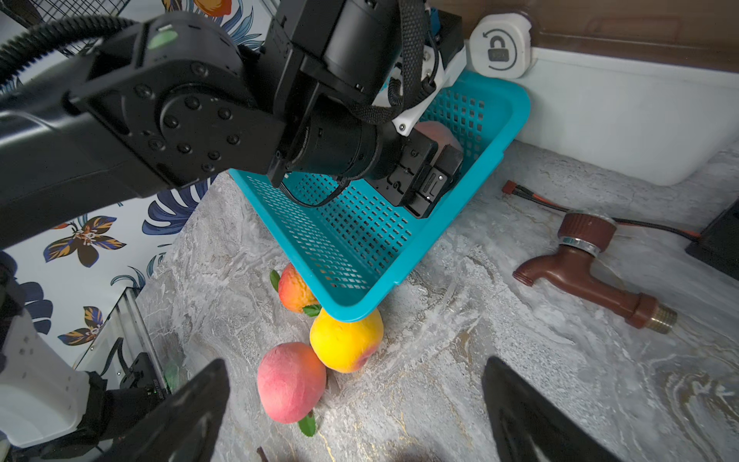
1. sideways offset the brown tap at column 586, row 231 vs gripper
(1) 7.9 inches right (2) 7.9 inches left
1
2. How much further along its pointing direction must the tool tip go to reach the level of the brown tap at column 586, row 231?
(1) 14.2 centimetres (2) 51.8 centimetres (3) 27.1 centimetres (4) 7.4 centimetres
1
